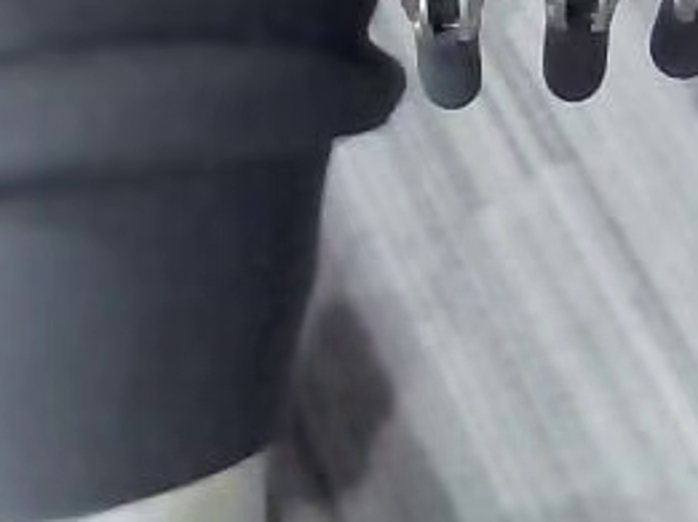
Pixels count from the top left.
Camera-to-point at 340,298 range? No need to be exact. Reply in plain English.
0.79 meters.

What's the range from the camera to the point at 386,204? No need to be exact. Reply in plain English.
Around 0.79 meters.

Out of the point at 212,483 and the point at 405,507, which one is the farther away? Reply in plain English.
The point at 405,507 is farther.

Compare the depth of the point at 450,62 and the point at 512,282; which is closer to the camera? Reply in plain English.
The point at 450,62, by the look of it.

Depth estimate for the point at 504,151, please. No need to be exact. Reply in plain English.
It's 0.72 meters away.

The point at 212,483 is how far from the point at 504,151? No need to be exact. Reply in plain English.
Straight line: 0.68 meters.

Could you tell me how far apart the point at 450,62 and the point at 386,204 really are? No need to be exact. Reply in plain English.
Close to 0.60 meters.

